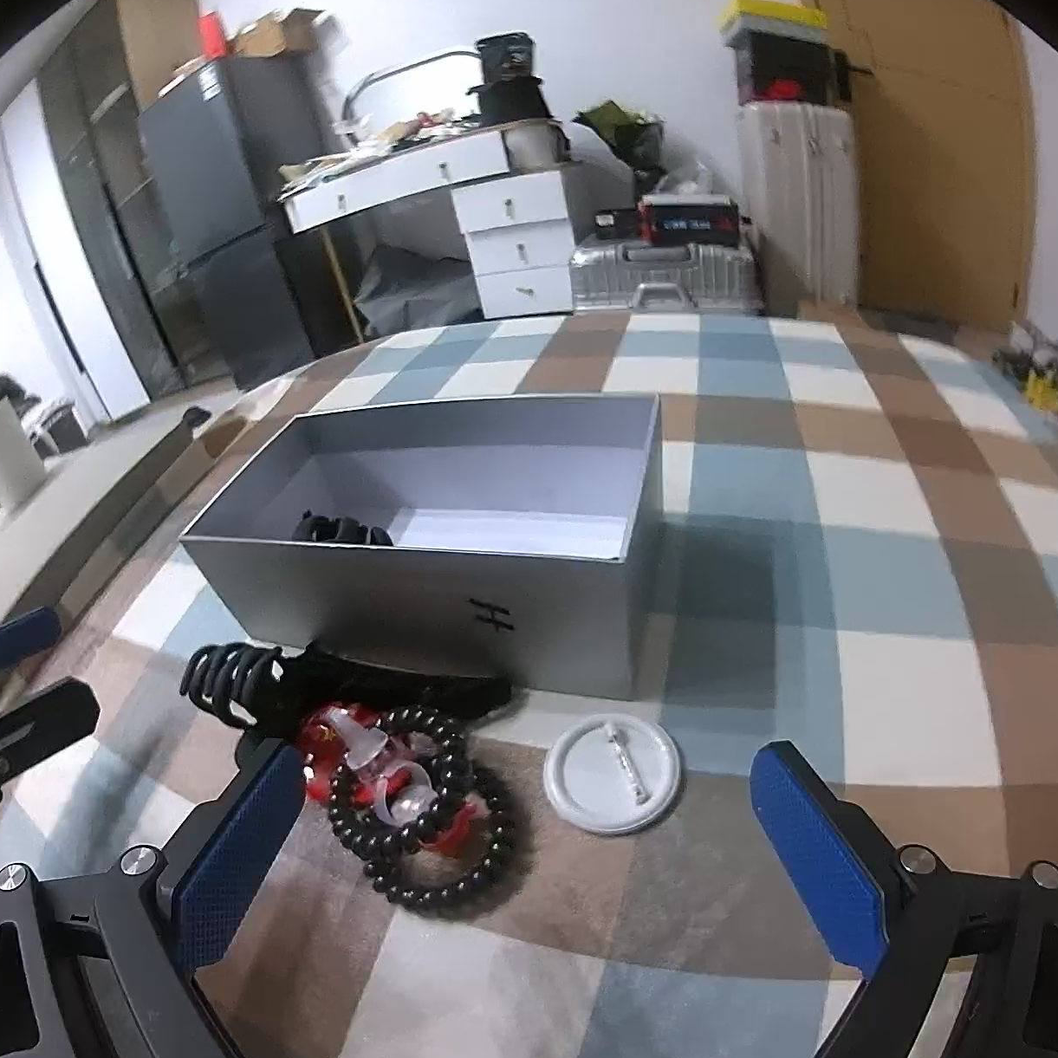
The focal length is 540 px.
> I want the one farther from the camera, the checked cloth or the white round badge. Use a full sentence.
When the checked cloth and the white round badge are compared by camera distance, the farther is the checked cloth.
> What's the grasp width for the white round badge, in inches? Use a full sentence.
Measured across, the white round badge comes to 1.7 inches.
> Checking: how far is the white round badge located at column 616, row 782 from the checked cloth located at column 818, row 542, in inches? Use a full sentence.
The vector from the white round badge to the checked cloth has a length of 5.6 inches.
